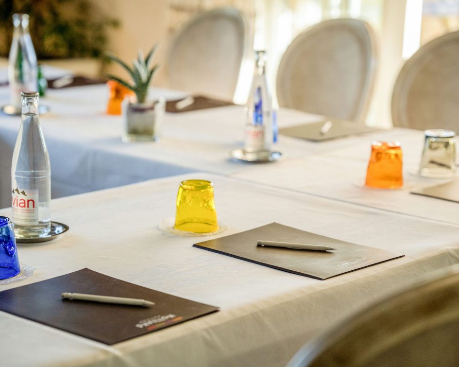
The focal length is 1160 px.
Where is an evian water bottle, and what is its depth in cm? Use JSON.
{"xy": [30, 175], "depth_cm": 194.9}
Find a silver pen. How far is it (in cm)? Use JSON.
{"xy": [108, 299], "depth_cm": 168.5}
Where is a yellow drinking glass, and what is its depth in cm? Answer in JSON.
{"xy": [195, 207], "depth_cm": 203.8}
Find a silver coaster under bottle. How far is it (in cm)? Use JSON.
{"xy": [49, 237], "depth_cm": 195.4}
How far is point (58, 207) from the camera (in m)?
2.17
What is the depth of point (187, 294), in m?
1.74
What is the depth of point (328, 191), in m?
2.38
